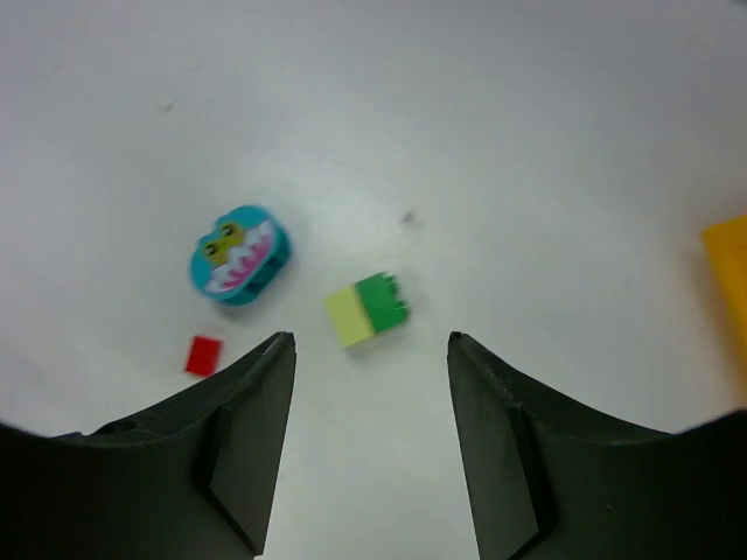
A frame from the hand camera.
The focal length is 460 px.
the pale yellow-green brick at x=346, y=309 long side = 3.0 centimetres
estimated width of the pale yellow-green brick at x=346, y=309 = 1.8 centimetres
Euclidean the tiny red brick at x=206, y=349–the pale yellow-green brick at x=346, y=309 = 9.6 centimetres
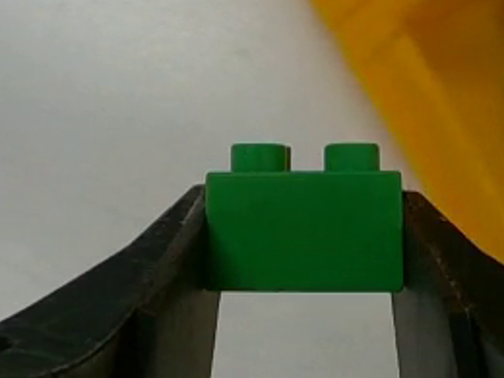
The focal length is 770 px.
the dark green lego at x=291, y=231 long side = 3.2 centimetres
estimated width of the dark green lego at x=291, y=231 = 1.9 centimetres
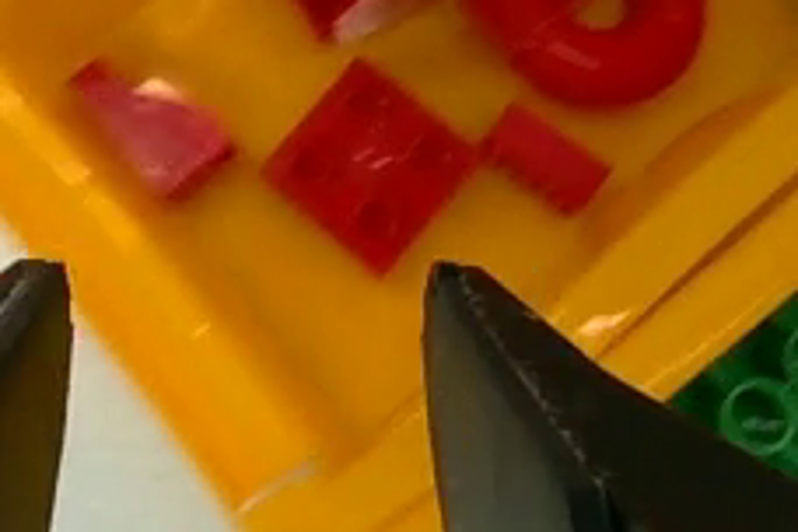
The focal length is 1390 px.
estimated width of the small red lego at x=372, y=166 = 3.1 centimetres
